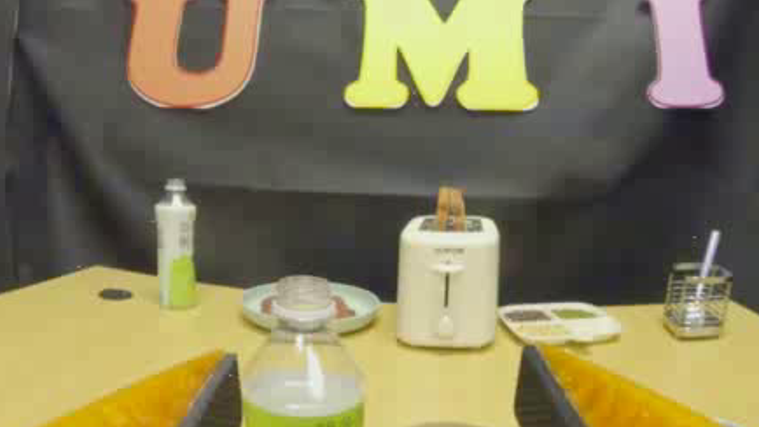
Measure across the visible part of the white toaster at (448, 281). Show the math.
Real span: about 11.6 cm
Edge pixels: (399, 281), (497, 281)
Span in the image = 497 - 399 = 98 px
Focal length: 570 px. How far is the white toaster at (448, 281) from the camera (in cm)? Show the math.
Depth = focal length * real span / span in the image = 570 * 11.6 / 98 = 67.5 cm
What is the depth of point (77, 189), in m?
0.989
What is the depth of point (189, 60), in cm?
100.4
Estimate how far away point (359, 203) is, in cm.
93.4
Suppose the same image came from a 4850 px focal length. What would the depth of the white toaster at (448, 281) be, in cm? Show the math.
Depth = focal length * real span / span in the image = 4850 * 11.6 / 98 = 574.1 cm
